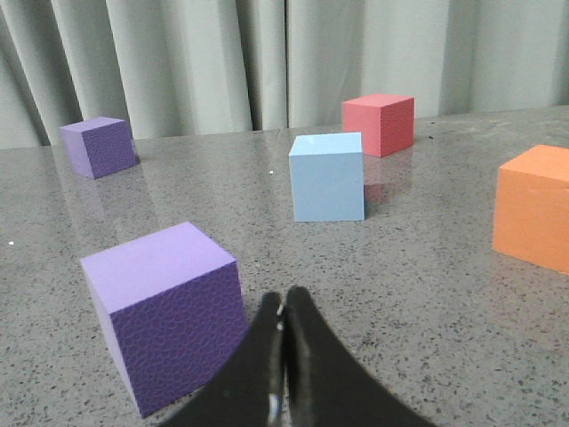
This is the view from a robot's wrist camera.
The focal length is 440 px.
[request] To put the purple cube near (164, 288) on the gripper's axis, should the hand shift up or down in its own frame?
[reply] Move the gripper down.
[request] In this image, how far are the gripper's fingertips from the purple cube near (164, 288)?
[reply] About 9.7cm straight-line.
